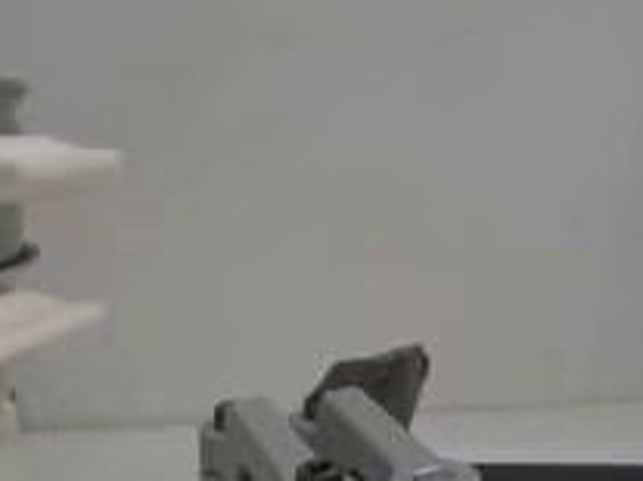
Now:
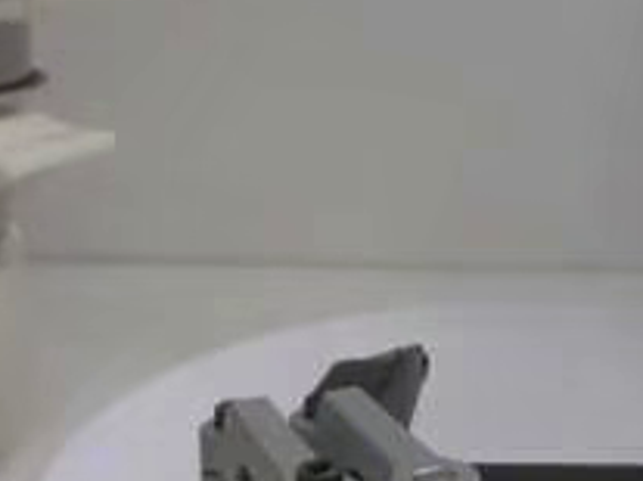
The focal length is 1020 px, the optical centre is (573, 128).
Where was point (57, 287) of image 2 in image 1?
[62, 452]
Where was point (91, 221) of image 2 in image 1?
[97, 382]
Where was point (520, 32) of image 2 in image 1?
[513, 167]
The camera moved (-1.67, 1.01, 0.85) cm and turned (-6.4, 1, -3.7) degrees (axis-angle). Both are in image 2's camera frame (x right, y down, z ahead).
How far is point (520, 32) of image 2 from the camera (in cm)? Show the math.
In image 1: (513, 167)
Lens distortion: small
Without the rotation = (513, 167) rotated by (6.4, -1, 3.7) degrees = (496, 48)
Disparity in x = 496 - 520 = -24 px
Pixels from centre = 496 - 573 = -77 px
Depth = (focal length * move right - pixels from centre * move ahead) / disparity = (1020 * (-1.67) - (-77) * 0.85) / (-24) = (-1703.4 - (-65.45)) / (-24) = -1637.95 / (-24) = 68.2 cm
